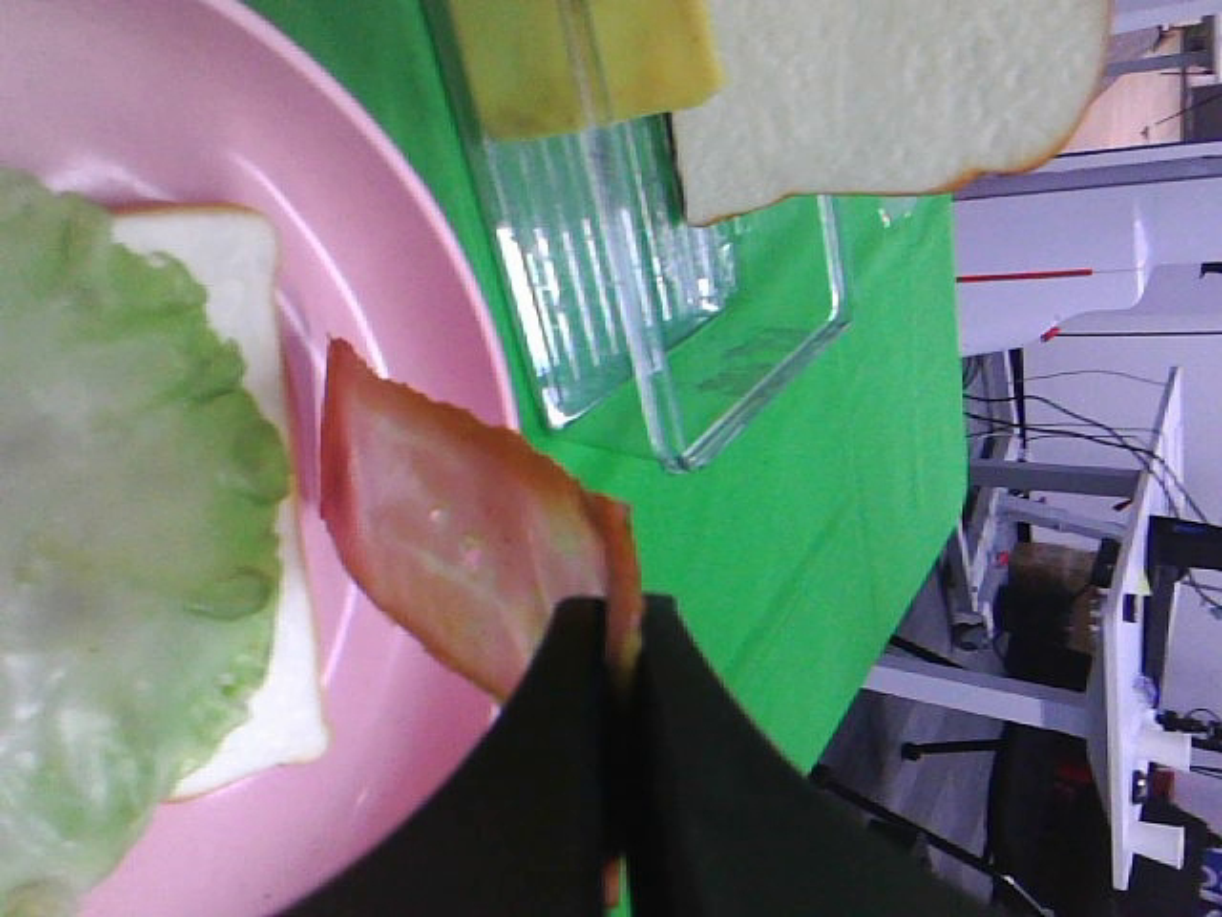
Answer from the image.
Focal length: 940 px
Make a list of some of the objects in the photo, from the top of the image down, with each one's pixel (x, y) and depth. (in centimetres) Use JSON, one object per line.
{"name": "yellow cheese slice", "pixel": [531, 67], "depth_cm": 22.6}
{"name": "white bread slice", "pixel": [816, 96], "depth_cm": 29.6}
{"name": "pink plate", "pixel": [104, 100], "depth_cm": 15.9}
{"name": "white bread slice", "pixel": [231, 251], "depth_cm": 16.6}
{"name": "clear plastic container", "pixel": [642, 329], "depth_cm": 23.5}
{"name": "green lettuce leaf", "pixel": [142, 486], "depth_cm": 14.8}

